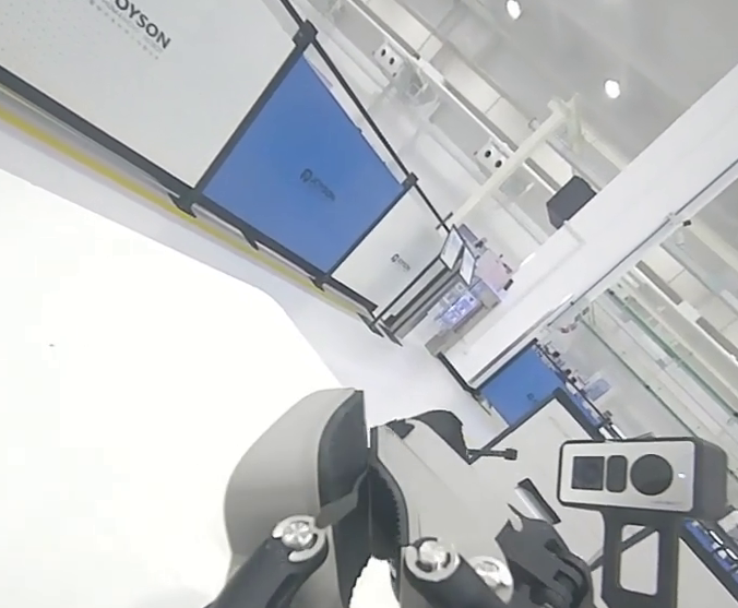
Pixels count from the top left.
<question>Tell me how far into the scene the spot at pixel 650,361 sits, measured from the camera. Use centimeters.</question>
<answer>about 465.1 centimeters</answer>
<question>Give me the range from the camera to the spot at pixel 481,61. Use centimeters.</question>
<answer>about 514.1 centimeters</answer>
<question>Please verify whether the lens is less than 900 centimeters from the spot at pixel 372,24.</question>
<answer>yes</answer>
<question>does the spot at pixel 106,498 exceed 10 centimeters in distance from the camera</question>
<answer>yes</answer>
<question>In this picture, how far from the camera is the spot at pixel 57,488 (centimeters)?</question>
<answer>about 23.7 centimeters</answer>
